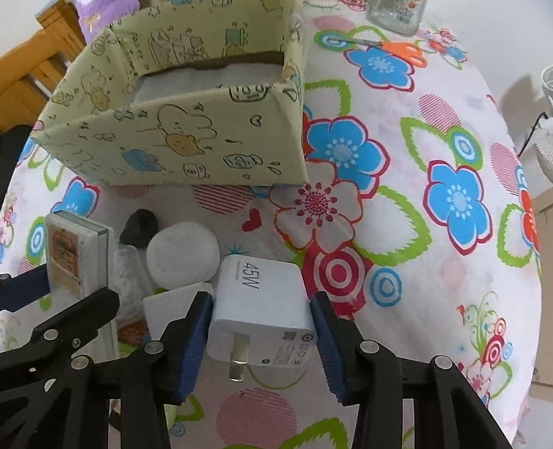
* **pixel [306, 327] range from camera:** 0.099 meters
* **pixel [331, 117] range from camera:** 0.210 meters
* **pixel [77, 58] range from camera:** 0.141 meters
